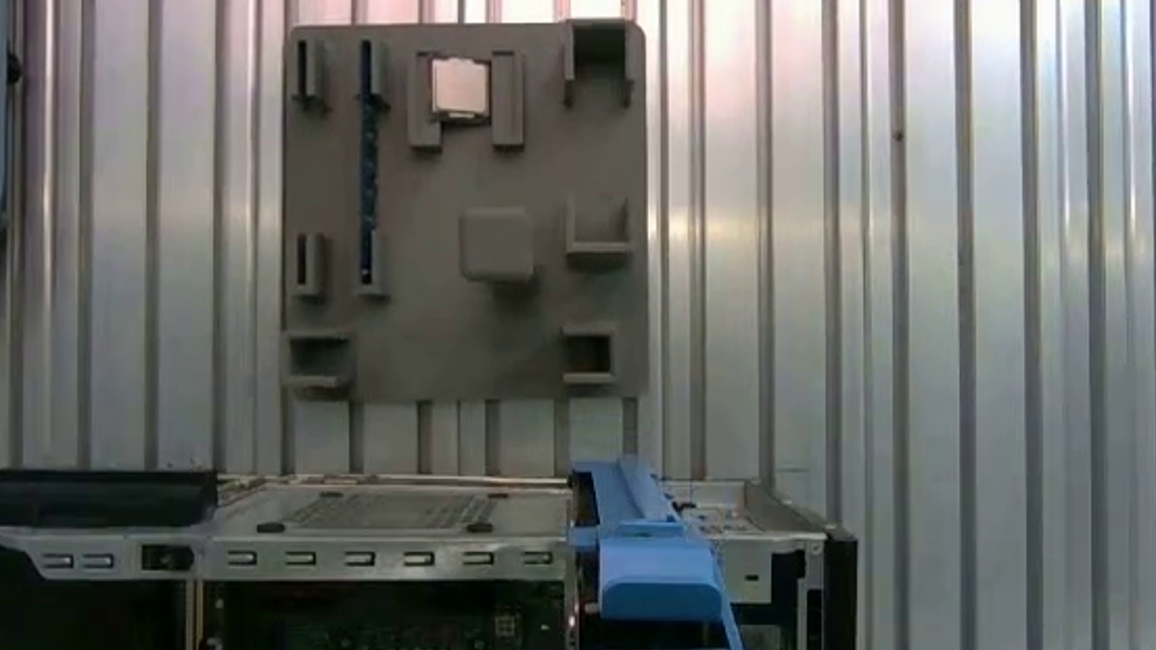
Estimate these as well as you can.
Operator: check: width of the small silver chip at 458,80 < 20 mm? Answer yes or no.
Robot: no
